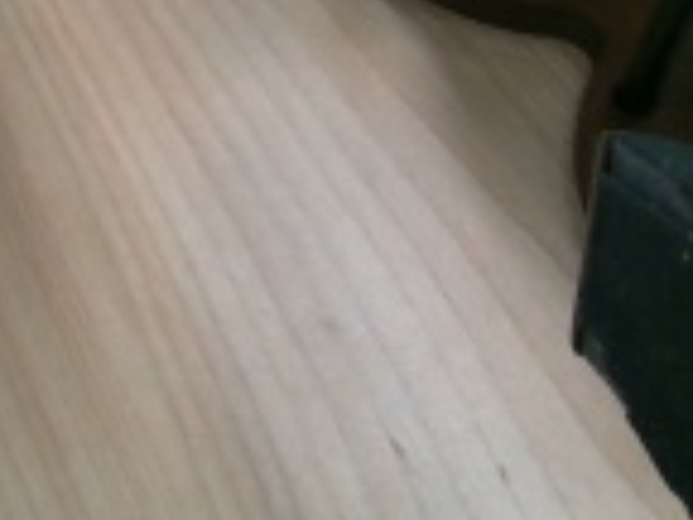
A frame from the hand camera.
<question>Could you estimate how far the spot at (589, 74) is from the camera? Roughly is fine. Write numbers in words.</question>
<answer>nine inches</answer>
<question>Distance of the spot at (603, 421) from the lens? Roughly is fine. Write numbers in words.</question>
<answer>eight inches</answer>
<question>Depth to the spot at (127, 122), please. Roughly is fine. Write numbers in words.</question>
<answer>eight inches</answer>
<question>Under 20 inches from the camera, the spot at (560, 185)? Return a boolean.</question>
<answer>true</answer>
